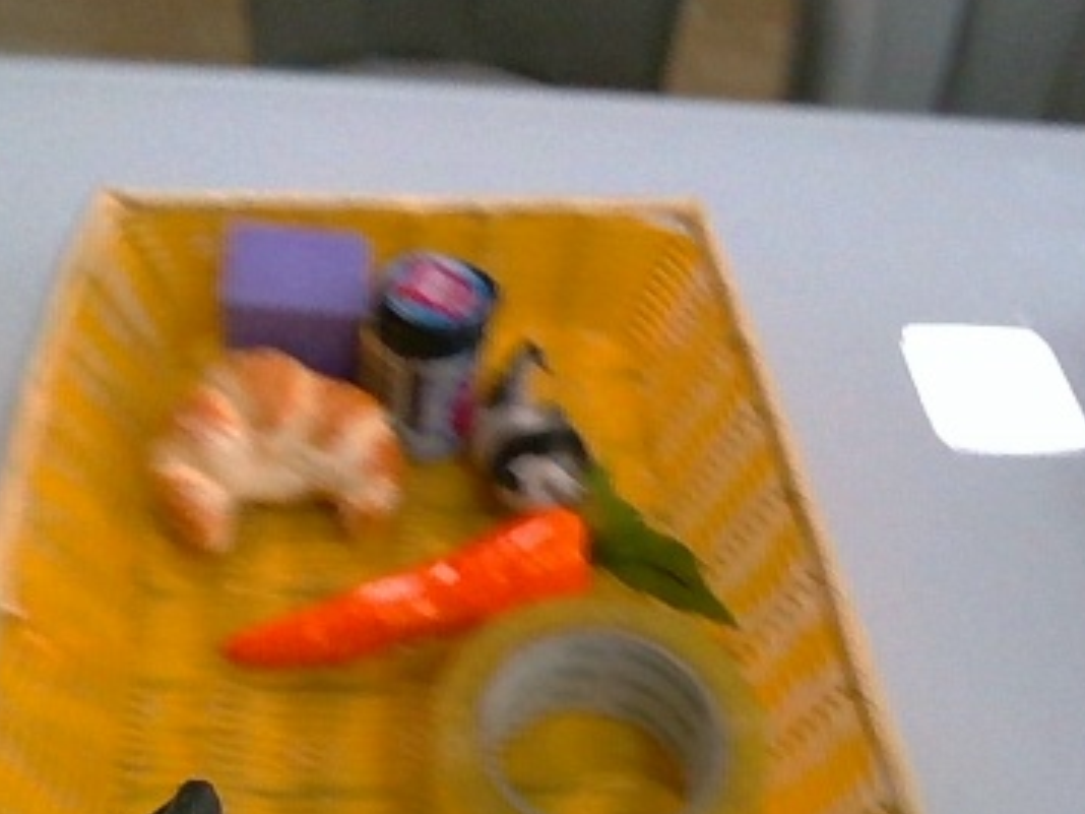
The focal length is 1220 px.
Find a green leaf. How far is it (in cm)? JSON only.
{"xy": [650, 562], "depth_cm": 46.7}
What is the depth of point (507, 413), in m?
0.502
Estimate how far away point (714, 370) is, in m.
0.525
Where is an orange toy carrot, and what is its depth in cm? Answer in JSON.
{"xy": [537, 556], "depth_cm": 45.3}
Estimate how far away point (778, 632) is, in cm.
44.9
